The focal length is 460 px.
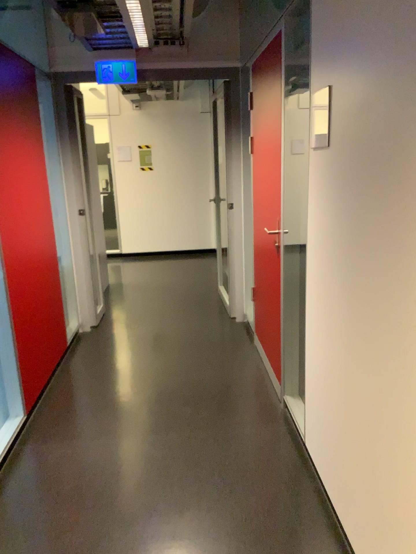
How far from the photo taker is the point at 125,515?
78.0 inches

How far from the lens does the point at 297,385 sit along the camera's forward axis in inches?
102

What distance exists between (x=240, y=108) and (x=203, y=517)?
3115 millimetres

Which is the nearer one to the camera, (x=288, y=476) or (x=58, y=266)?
(x=288, y=476)

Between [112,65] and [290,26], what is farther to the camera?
[112,65]

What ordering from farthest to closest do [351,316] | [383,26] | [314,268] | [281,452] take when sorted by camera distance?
[281,452], [314,268], [351,316], [383,26]

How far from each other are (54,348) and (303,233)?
6.40ft

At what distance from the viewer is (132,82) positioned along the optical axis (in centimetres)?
373

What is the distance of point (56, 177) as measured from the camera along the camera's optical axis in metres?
3.50

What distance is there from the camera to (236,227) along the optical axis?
4.25m

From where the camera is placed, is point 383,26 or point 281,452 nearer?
point 383,26

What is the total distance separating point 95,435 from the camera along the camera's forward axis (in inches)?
101

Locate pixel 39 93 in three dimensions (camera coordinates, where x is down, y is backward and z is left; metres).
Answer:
(-1.26, -3.28, 1.19)

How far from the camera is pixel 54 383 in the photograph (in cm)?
317

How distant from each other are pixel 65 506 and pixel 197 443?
28.2 inches

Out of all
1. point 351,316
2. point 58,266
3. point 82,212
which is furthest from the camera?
point 82,212

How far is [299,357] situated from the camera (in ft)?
8.36

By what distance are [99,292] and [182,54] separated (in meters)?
2.26

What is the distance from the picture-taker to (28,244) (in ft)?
9.12

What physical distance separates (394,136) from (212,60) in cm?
288

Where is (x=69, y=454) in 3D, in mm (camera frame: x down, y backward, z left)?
(950, -2396, 712)

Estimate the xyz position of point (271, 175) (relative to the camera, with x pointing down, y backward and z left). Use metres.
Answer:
(-0.55, -2.66, -0.37)

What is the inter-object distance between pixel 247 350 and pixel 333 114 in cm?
233
